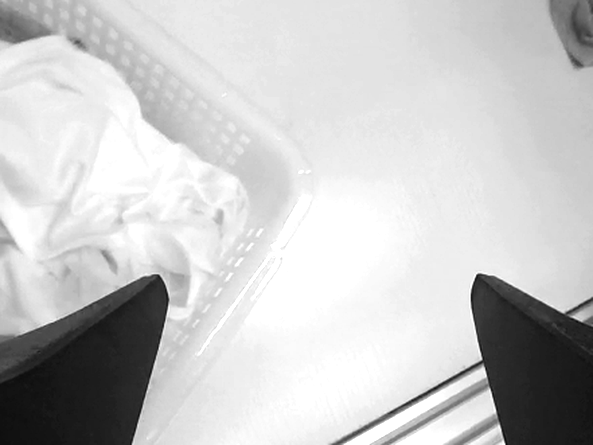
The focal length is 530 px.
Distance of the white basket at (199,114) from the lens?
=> Around 311 mm.
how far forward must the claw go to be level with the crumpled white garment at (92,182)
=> Around 101 mm.
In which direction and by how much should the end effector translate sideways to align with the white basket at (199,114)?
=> 71 mm left.
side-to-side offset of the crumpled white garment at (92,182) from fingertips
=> 115 mm left.
